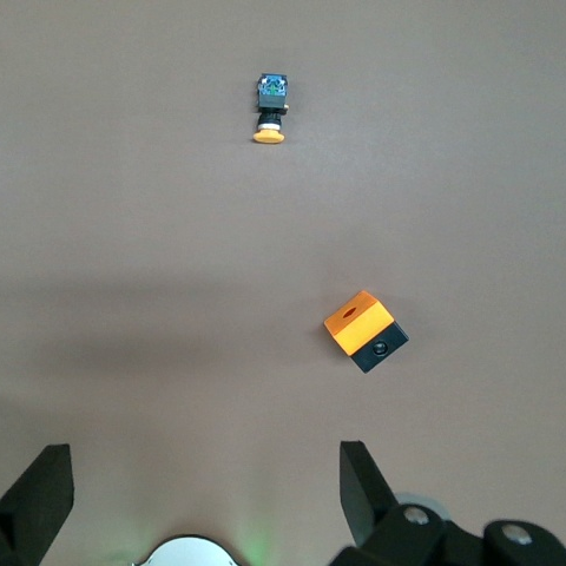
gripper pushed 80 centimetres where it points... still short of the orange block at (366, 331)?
no
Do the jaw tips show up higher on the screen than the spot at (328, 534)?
yes
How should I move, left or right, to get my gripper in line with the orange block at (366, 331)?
right
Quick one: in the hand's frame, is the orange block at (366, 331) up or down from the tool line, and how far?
4.4 centimetres down
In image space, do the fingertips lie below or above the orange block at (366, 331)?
below
